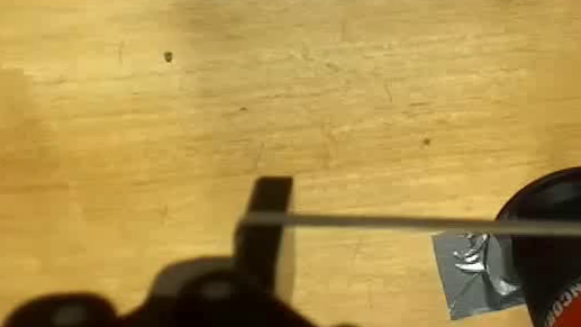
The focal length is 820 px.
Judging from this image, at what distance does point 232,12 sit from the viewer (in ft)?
1.32

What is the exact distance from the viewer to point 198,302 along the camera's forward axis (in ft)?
0.36

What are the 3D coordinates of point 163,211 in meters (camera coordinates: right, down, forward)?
(-0.070, 0.026, 0.473)

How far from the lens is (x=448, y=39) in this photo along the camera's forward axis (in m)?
0.41

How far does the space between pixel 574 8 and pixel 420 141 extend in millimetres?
107

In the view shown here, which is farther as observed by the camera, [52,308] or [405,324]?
[405,324]

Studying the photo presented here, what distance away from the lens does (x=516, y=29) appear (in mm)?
404

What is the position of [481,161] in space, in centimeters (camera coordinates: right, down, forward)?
(10.6, -0.1, 45.1)

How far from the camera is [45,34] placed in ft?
1.35

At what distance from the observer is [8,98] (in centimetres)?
43.3

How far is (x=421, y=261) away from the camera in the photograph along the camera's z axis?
49.3 centimetres

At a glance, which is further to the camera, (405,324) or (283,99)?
(405,324)

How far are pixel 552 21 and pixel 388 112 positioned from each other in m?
0.10

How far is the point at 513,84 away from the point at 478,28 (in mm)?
39

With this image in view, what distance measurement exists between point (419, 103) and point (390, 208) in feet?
0.23

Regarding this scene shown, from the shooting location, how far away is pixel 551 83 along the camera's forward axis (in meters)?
0.42

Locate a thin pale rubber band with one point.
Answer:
(390, 225)

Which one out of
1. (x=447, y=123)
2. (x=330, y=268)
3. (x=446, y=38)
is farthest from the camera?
(x=330, y=268)
